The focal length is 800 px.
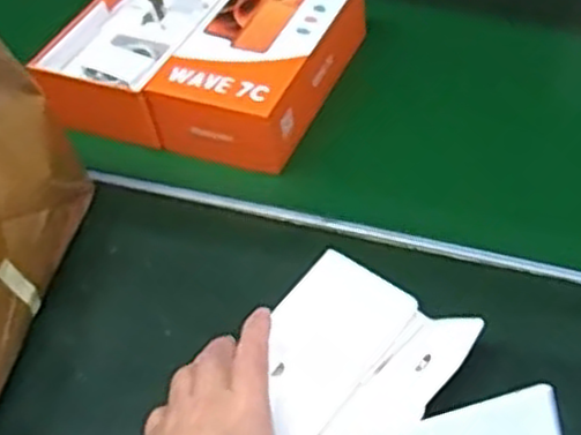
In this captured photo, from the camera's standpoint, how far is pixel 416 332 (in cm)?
47.3

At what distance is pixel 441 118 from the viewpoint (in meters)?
0.649

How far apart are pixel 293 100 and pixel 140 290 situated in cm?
16.8

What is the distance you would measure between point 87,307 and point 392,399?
0.212 meters

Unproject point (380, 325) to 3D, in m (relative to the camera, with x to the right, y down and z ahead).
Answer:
(0.055, 0.066, 0.482)

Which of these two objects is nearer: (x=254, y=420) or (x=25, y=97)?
(x=254, y=420)

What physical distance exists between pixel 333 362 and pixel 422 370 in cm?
5.4

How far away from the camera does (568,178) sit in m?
0.606

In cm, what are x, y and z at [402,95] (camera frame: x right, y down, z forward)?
(9.3, -10.0, 66.0)

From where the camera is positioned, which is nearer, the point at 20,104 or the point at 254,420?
the point at 254,420

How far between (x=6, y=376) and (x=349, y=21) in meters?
0.349

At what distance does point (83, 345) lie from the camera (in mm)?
531

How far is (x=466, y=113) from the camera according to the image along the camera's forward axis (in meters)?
0.651

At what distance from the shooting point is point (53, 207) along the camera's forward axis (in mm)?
542

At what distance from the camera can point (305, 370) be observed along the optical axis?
0.474 meters

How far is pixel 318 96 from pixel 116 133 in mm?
146

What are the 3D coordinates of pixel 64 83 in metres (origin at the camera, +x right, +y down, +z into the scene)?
(-0.145, -0.088, 0.596)

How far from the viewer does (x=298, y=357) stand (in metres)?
0.480

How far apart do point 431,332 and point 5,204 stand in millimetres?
255

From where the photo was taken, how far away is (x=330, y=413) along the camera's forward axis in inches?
18.05
